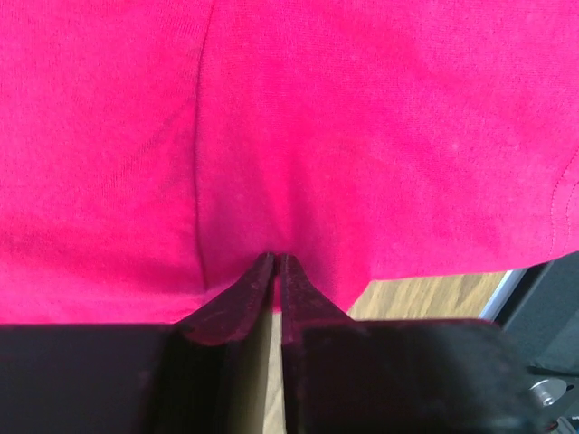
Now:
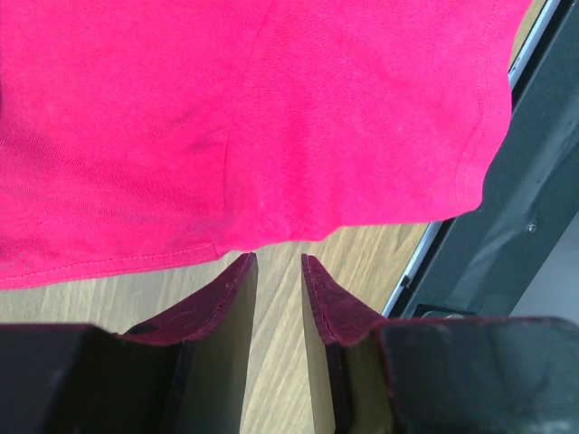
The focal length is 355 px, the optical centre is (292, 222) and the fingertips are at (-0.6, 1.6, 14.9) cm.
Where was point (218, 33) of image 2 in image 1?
[146, 48]
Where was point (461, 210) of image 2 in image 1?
[561, 252]
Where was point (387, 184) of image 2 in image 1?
[437, 227]
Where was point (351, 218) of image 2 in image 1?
[386, 271]
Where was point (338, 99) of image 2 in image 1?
[349, 116]
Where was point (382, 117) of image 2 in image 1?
[423, 132]
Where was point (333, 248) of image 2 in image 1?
[365, 308]
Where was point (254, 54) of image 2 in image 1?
[208, 69]
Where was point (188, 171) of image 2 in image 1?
[150, 235]
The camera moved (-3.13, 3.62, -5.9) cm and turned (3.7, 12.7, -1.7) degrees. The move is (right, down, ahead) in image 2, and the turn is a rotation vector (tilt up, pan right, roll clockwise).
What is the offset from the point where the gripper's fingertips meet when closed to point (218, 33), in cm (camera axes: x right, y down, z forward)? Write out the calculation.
In image 1: (146, 48)
Lens distortion: small
Without the rotation = (146, 48) rotated by (-3.7, -12.7, 1.7) degrees = (55, 50)
Parallax in x = 55 - 218 = -163 px
Pixels from centre = 55 - 292 = -237 px
Depth = (focal length * move right - pixels from centre * move ahead) / parallax = (355 * (-3.13) - (-237) * (-5.9)) / (-163) = (-1111.15 - 1398.3) / (-163) = -2509.45 / (-163) = 15.4 cm
Right of the camera = (x - centre x) * depth / focal length = (218 - 292) * 15.4 / 355 = -3.2 cm
Down from the camera = (y - centre y) * depth / focal length = (33 - 222) * 15.4 / 355 = -8.2 cm
From the fingertips = (right, down, depth) - fingertips = (-3.2, -8.2, 15.4) - (-0.6, 1.6, 14.9) = (-2.6, -9.8, 0.5) cm
If I closed now, would that point be between the fingertips? no
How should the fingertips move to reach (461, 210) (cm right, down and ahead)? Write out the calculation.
In image 1: (561, 252)
Lens distortion: small
Without the rotation = (561, 252) rotated by (-3.7, -12.7, 1.7) degrees = (454, 276)
Parallax in y = 276 - 210 = 66 px
Pixels from centre = 276 - 222 = 54 px
Depth = (focal length * move down - pixels from centre * move ahead) / parallax = (355 * 3.62 - 54 * (-5.9)) / 66 = (1285.1 - (-318.6)) / 66 = 1603.7 / 66 = 24.3 cm
Right of the camera ≈ 11.8 cm
Down from the camera ≈ -0.8 cm
From the fingertips = (right, down, depth) - fingertips = (11.8, -0.8, 24.3) - (-0.6, 1.6, 14.9) = (12.4, -2.4, 9.4) cm
If I closed now, would that point be between the fingertips? no
